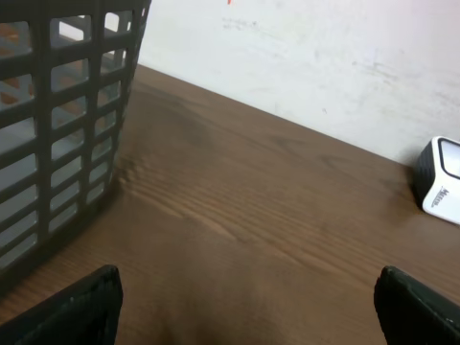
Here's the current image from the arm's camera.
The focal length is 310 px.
In the gripper's own frame, where vertically is the basket at 38,56 compared with the gripper's line of pointing in m? Roughly is fine.

up: 0.06

The basket at 38,56 - right of the hand or not? (yes/no)

no

How far away along the pointing direction is the basket at 38,56 from the gripper fingertips in m? Roughly is fine. Leave out the unit.

0.07

